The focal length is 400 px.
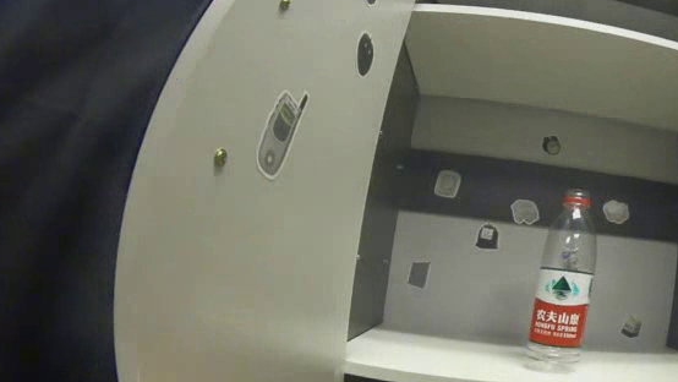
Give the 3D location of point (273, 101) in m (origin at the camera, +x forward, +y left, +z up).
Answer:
(0.197, 0.036, 0.052)

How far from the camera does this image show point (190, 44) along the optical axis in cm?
14.1

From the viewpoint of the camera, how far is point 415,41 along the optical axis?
1.624ft

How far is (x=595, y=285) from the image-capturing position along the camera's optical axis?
51.0 cm

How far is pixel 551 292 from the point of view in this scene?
0.350 m

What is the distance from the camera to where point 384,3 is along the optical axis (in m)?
0.324

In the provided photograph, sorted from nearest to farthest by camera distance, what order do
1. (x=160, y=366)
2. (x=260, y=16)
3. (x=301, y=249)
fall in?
(x=160, y=366) → (x=260, y=16) → (x=301, y=249)

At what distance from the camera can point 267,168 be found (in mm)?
202

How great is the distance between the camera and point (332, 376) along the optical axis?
0.308m

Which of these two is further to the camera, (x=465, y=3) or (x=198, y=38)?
(x=465, y=3)

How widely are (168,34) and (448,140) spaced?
845 mm

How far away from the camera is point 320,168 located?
263mm

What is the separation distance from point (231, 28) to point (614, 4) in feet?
1.987

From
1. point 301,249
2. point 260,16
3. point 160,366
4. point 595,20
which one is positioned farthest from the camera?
point 595,20

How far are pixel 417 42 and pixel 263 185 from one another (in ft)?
1.302

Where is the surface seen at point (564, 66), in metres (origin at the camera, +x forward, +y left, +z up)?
(0.453, -0.295, 0.208)

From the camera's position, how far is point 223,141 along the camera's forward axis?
163 millimetres

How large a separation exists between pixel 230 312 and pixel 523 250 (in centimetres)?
51.9

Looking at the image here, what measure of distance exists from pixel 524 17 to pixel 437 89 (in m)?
0.254

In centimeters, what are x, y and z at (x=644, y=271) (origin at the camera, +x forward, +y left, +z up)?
(48.5, -49.3, -14.5)

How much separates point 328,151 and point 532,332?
311mm

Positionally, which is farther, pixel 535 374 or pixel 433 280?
pixel 433 280

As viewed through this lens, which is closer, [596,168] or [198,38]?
[198,38]
